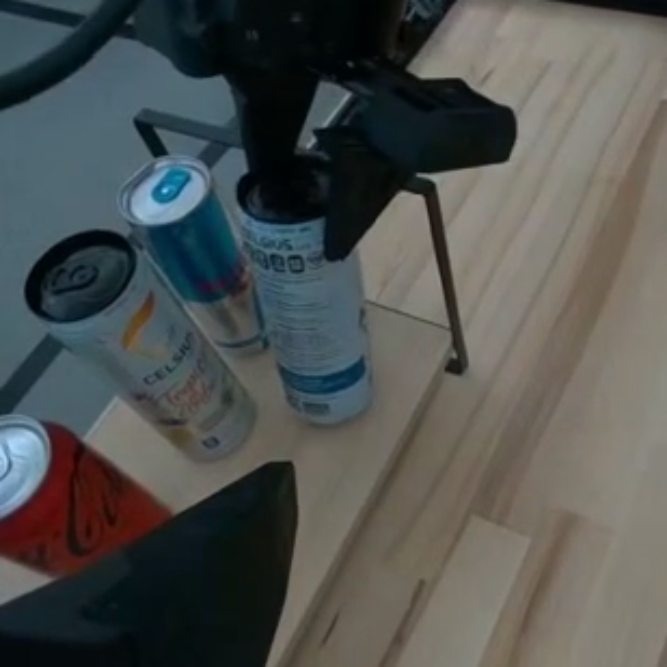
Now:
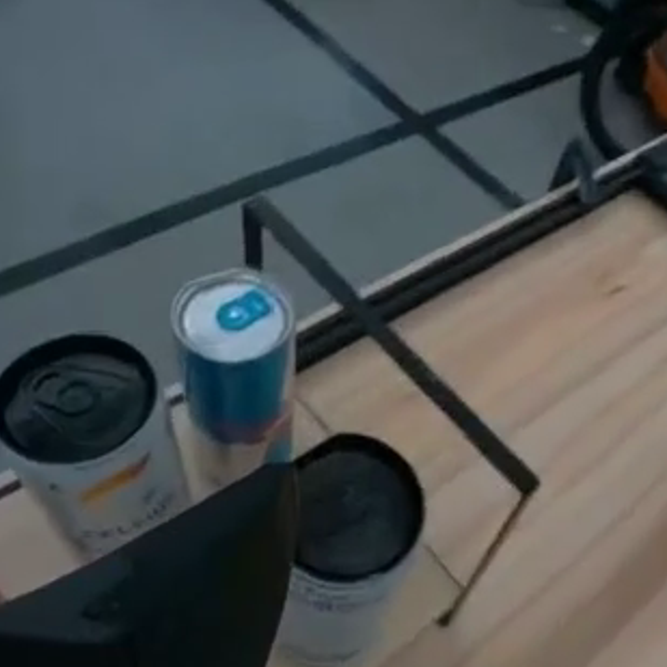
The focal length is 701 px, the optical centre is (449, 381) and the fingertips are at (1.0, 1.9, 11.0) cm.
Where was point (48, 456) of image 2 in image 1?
[80, 316]
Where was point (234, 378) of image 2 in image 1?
[190, 234]
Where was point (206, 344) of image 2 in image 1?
[154, 218]
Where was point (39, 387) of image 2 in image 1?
[56, 282]
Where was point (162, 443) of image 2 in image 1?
[157, 286]
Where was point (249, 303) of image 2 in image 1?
[172, 178]
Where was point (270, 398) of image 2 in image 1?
[229, 242]
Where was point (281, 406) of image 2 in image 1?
[241, 244]
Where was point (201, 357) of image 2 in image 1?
[156, 226]
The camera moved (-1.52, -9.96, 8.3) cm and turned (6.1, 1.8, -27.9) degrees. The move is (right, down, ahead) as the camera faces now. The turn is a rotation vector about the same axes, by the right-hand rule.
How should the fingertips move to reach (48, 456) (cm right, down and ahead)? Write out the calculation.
Match in image 1: (80, 316)
Lens distortion: small
Without the rotation = (80, 316) rotated by (-6.1, -1.8, 27.9) degrees = (115, 218)
Disparity in y = 218 − 456 = -238 px
Pixels from centre = 218 − 381 = -163 px
Depth = (focal length × move down − pixels from centre × move ahead) ÷ disparity = (701 × (-9.96) − (-163) × 8.3) ÷ (-238) = (-6981.96 − (-1352.9)) ÷ (-238) = -5629.06 ÷ (-238) = 23.7 cm
Right of the camera ≈ -13.7 cm
Down from the camera ≈ 2.6 cm
Offset = (right, down, depth) − fingertips = (-13.7, 2.6, 23.7) − (1.0, 1.9, 11.0) = (-14.7, 0.7, 12.7) cm
Between the fingers? no
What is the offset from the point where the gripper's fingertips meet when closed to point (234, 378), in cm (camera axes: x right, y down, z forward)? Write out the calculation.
Match in image 1: (190, 234)
Lens distortion: small
Without the rotation = (190, 234) rotated by (-6.1, -1.8, 27.9) degrees = (253, 200)
Disparity in y = 200 − 378 = -178 px
Pixels from centre = 200 − 381 = -181 px
Depth = (focal length × move down − pixels from centre × move ahead) ÷ disparity = (701 × (-9.96) − (-181) × 8.3) ÷ (-178) = (-6981.96 − (-1502.3)) ÷ (-178) = -5479.66 ÷ (-178) = 30.8 cm
Right of the camera = (x − centre x) × depth ÷ focal length = (234 − 449) × 30.8 ÷ 701 = -9.4 cm
Down from the camera = (y − centre y) × depth ÷ focal length = (378 − 381) × 30.8 ÷ 701 = -0.1 cm
Offset = (right, down, depth) − fingertips = (-9.4, -0.1, 30.8) − (1.0, 1.9, 11.0) = (-10.4, -2.0, 19.8) cm
Between the fingers? no
